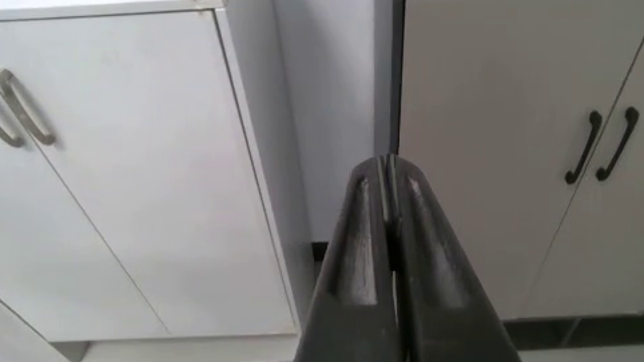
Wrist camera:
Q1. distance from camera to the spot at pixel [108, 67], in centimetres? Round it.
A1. Close to 54 centimetres.

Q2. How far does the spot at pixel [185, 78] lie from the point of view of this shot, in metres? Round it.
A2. About 0.54 metres.

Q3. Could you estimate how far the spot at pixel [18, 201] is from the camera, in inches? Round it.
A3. I'd estimate 29 inches.

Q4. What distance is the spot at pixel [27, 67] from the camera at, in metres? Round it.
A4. 0.54 metres from the camera.

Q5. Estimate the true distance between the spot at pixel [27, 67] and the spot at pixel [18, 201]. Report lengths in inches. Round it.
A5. Somewhere around 11 inches.

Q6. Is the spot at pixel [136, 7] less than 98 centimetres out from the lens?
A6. Yes

